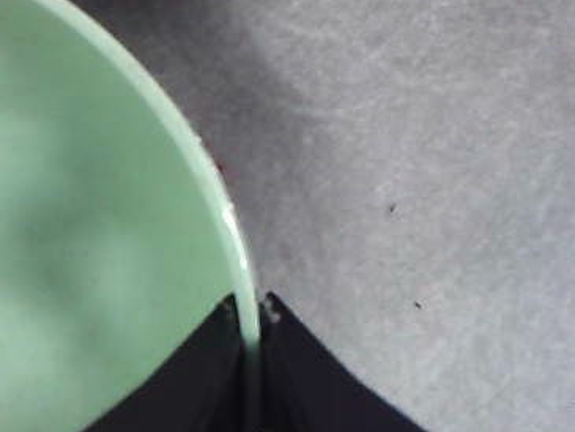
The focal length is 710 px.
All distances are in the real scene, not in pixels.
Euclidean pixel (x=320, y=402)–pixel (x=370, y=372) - 4.5 in.
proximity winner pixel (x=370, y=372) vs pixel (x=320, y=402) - Pixel (x=320, y=402).
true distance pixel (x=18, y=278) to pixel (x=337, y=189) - 3.5 in.
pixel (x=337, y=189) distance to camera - 8.0 in.
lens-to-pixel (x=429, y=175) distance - 8.1 in.
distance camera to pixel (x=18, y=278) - 6.7 in.
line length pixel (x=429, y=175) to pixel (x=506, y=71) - 1.5 in.
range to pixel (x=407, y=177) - 8.1 in.
